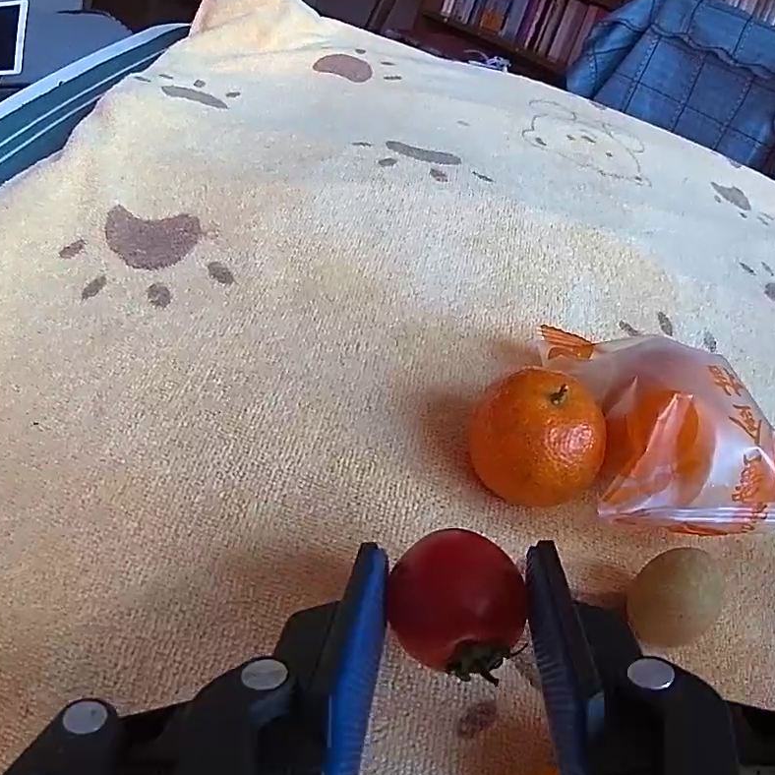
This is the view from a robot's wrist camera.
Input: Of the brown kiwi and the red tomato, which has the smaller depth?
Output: The red tomato.
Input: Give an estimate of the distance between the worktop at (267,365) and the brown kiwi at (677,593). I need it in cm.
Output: 13.8 centimetres.
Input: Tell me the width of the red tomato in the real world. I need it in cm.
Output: 2.9 centimetres.
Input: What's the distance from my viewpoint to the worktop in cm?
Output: 18.4 centimetres.
